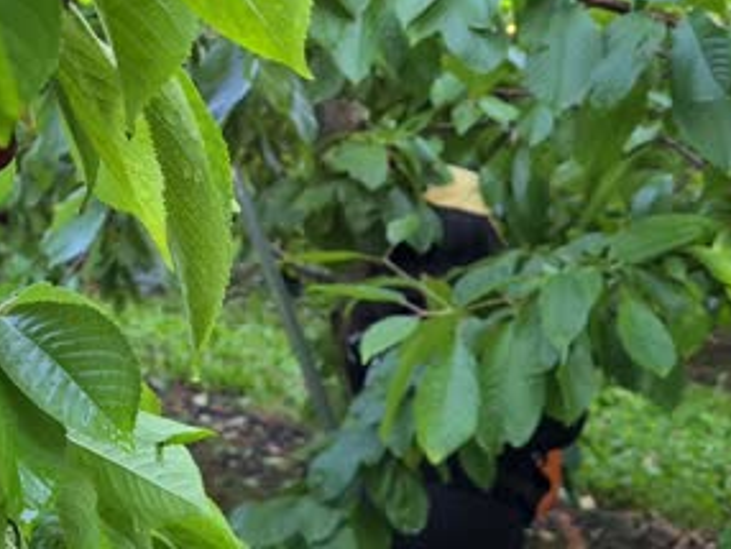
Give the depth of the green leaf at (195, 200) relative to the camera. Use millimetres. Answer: 546 millimetres
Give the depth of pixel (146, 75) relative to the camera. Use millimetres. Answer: 502 millimetres
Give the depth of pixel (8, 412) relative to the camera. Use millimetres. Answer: 523 millimetres
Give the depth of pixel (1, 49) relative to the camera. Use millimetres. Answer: 427 millimetres
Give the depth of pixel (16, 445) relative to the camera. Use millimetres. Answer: 520 millimetres
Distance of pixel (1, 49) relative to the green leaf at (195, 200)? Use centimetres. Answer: 13.0 centimetres
